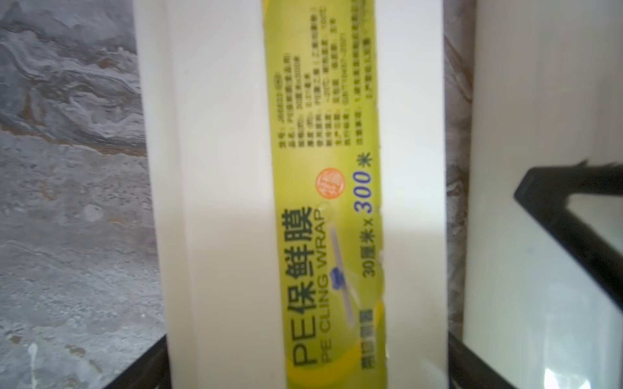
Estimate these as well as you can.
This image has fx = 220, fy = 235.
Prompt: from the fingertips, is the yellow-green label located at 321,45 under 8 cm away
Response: Nope.

